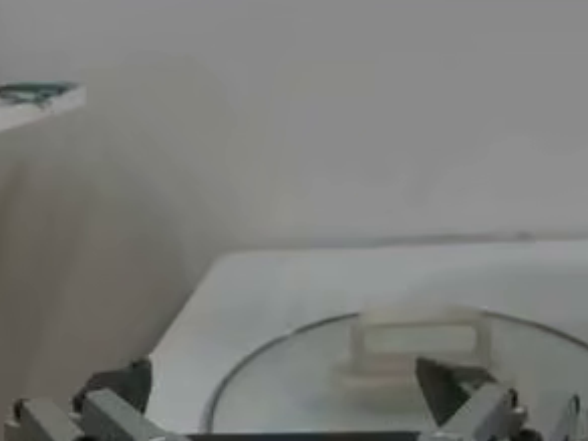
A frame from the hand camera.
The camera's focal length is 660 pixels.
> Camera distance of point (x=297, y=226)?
Estimated at 76.7 cm.
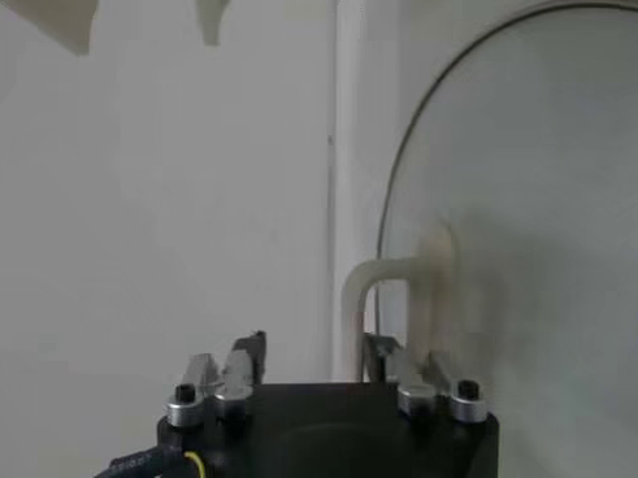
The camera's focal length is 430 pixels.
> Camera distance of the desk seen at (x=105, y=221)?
Estimated at 46.1 cm.
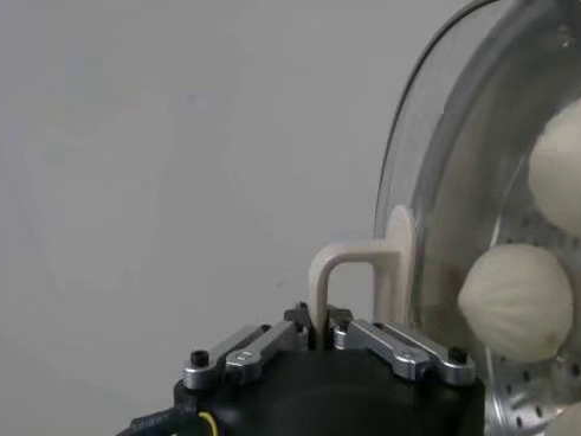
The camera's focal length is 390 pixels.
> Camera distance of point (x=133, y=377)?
Estimated at 51.2 cm.
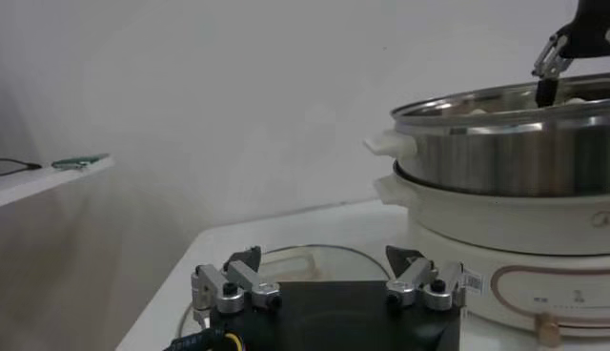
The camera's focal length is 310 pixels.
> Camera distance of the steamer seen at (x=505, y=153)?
Estimated at 25.5 cm.
